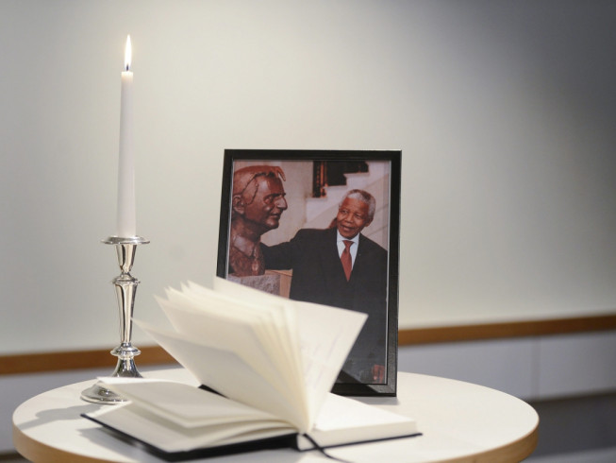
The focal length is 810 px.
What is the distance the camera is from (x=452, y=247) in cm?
181

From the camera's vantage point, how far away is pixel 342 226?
1.04 meters

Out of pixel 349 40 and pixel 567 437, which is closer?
pixel 349 40

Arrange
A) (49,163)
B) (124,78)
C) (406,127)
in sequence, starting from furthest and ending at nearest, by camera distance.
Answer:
(406,127) → (49,163) → (124,78)

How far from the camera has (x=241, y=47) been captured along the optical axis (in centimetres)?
158

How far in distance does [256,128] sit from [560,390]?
99cm

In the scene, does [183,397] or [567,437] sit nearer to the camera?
[183,397]

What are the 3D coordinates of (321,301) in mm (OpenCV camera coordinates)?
(17, 89, 1022)

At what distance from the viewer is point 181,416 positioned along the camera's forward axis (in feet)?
2.43

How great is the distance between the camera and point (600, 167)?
6.49 ft

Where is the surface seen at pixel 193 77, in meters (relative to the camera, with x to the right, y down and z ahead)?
(-0.22, -0.29, 1.55)

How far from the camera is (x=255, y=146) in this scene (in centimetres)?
160

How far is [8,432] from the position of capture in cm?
144

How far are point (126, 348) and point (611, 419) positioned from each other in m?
1.53

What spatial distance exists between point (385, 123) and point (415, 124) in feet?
0.25

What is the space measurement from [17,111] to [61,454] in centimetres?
83

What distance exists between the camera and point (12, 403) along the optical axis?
1428 millimetres

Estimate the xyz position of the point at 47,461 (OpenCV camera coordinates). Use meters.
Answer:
(-0.26, 0.23, 0.79)

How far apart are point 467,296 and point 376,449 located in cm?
109

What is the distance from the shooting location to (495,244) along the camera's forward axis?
1.86 meters

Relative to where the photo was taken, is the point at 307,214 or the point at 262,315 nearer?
the point at 262,315

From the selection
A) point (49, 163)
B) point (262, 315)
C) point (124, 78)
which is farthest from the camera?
point (49, 163)

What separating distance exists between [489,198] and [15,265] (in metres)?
1.03
